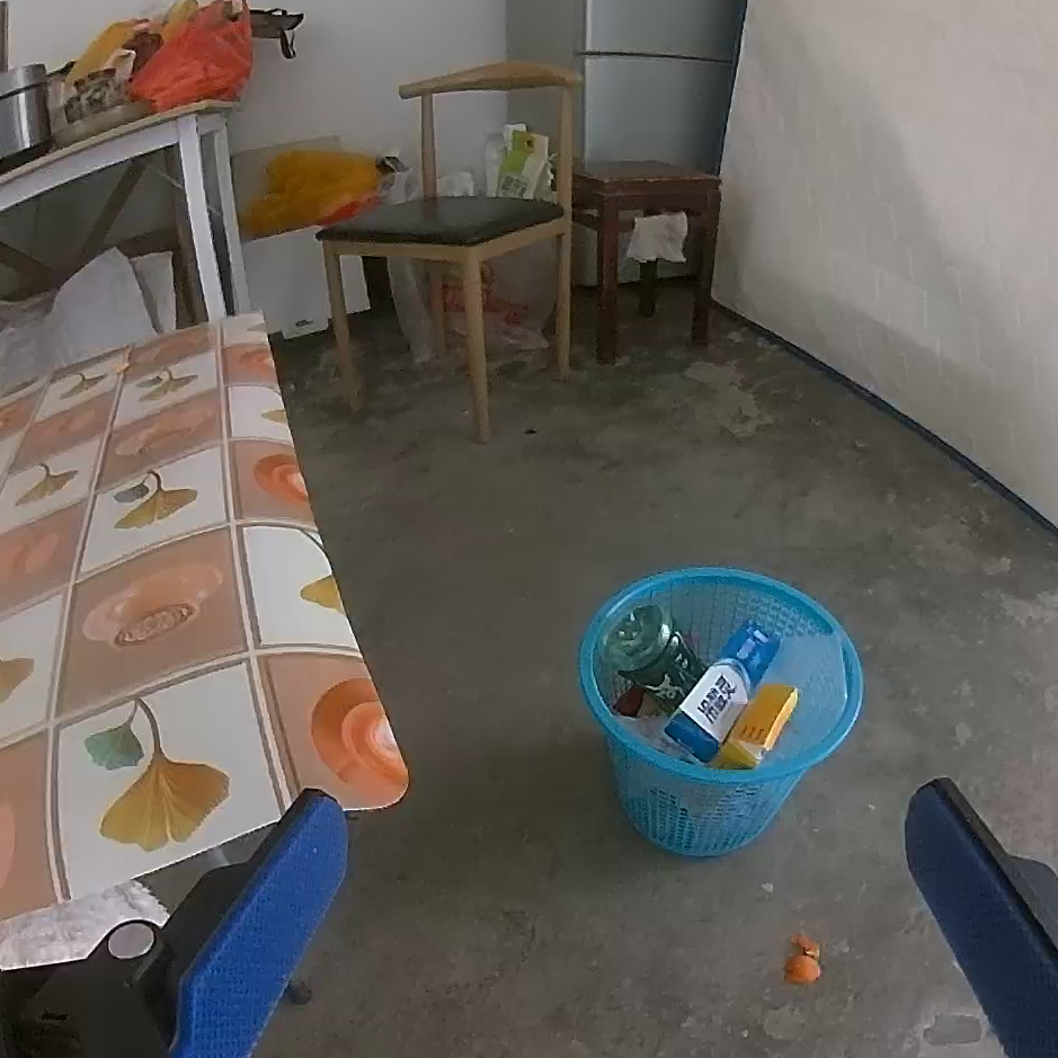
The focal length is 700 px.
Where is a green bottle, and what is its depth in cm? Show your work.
Pixel: (643, 645)
Endpoints: (632, 682), (675, 628)
Size in pixels = √((675 - 632)² + (682 - 628)²) = 69 px
True size ≈ 6.0 cm
Depth = focal length × true size / size in pixels = 700 × 6.0 / 69 = 60.9 cm
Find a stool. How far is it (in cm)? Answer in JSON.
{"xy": [650, 187], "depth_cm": 130.6}
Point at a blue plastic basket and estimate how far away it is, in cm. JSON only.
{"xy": [687, 807], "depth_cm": 59.8}
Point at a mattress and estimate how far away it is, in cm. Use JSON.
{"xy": [1025, 151], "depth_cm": 91.5}
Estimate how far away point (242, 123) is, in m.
1.581
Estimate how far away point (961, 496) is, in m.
1.221
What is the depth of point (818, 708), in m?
0.604
